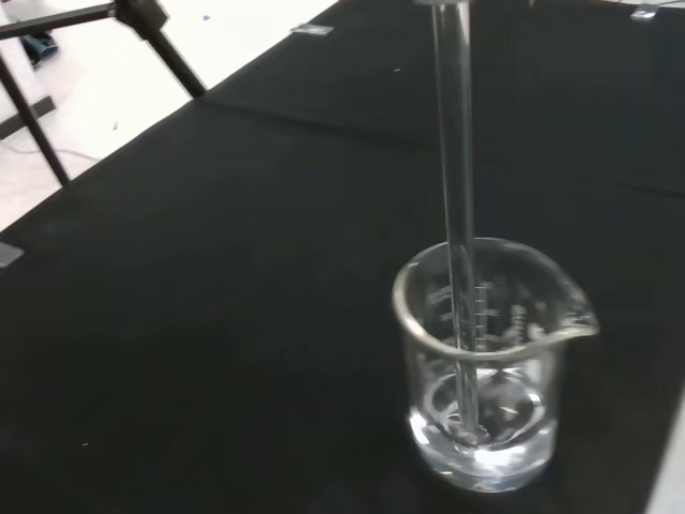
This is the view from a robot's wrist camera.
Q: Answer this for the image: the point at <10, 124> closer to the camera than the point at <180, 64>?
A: No
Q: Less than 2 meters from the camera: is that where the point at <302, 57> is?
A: Yes
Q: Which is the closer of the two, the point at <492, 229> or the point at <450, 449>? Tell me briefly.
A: The point at <450, 449>.
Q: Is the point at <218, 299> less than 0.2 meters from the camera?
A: No
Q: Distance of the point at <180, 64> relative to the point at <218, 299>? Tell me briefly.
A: approx 0.328 meters
